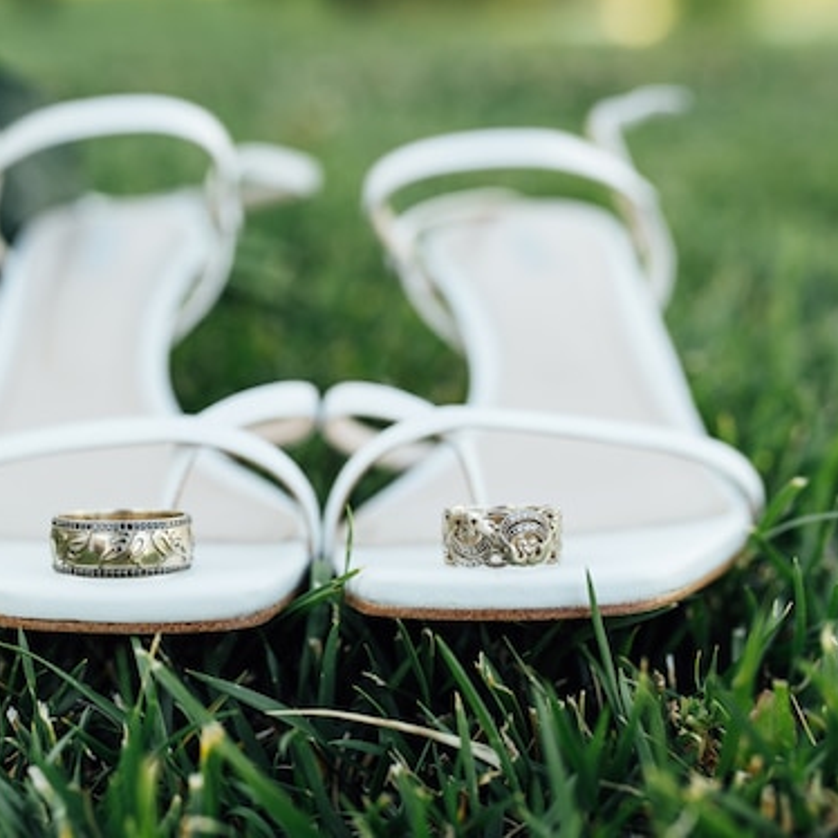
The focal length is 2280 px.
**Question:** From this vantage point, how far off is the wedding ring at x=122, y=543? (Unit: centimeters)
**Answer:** 37.9 centimeters.

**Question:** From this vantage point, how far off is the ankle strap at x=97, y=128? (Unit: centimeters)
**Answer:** 49.9 centimeters.

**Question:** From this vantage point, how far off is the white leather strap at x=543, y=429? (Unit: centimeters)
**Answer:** 40.1 centimeters.

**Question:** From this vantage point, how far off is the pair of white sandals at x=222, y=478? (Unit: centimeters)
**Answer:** 43.0 centimeters.

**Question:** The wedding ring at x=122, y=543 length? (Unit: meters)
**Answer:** 0.024 meters.

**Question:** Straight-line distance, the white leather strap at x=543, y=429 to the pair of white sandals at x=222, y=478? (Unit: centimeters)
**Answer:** 6.4 centimeters.

